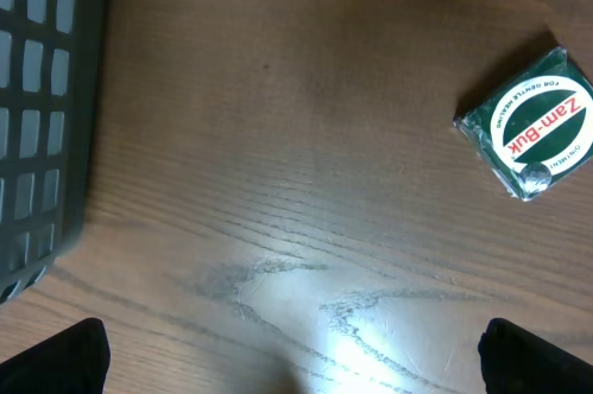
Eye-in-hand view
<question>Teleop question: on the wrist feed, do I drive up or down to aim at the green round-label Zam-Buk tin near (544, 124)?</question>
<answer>Up, in its own frame.</answer>
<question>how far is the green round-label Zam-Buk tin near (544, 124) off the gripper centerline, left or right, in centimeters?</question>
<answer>Roughly 14.3cm to the right for the green round-label Zam-Buk tin near (544, 124).</answer>
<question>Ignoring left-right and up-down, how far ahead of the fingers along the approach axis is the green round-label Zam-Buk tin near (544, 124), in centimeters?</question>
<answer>Roughly 14.3cm.</answer>
